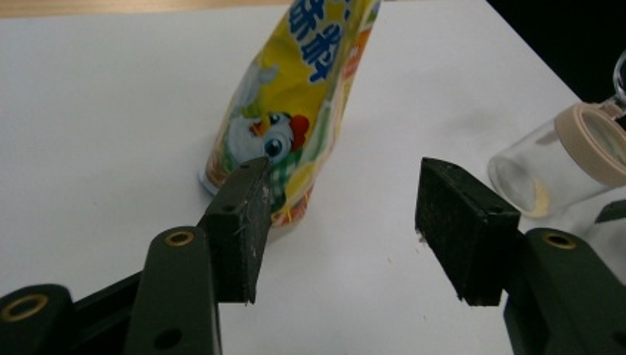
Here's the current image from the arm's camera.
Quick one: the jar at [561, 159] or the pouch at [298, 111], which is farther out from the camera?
the jar
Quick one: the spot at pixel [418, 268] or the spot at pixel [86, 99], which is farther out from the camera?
the spot at pixel [418, 268]
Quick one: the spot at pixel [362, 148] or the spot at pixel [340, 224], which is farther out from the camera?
the spot at pixel [362, 148]
